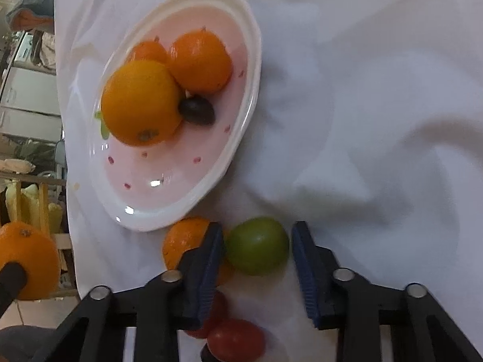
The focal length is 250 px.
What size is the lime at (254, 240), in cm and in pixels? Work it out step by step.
Real size ≈ 2.8 cm
Edge pixels: (244, 221), (270, 271)
Apparent size = √((270 - 244)² + (271 - 221)²) = 56 px
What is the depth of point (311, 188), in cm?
11.5
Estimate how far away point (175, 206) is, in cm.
14.6
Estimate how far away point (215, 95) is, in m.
0.160
